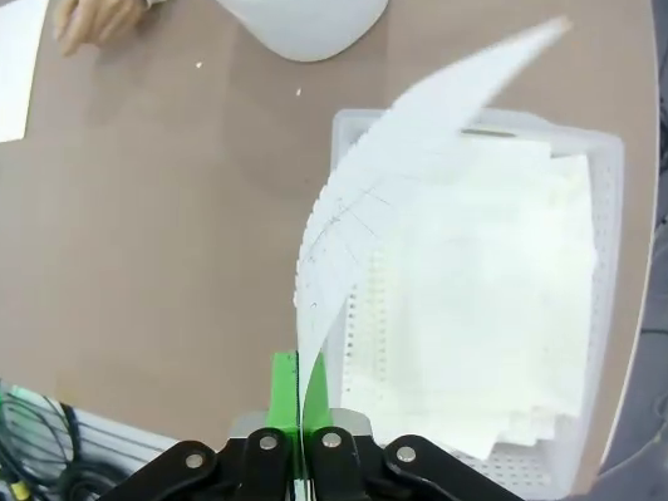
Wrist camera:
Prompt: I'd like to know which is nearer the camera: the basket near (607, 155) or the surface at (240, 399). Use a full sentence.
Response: Of the basket near (607, 155) and the surface at (240, 399), the one in front from the camera's view is the basket near (607, 155).

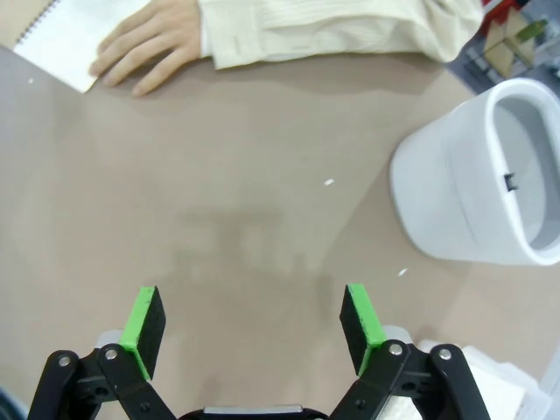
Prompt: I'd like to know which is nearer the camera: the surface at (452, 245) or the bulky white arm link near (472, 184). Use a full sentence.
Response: Of the surface at (452, 245) and the bulky white arm link near (472, 184), the one in front from the camera's view is the bulky white arm link near (472, 184).

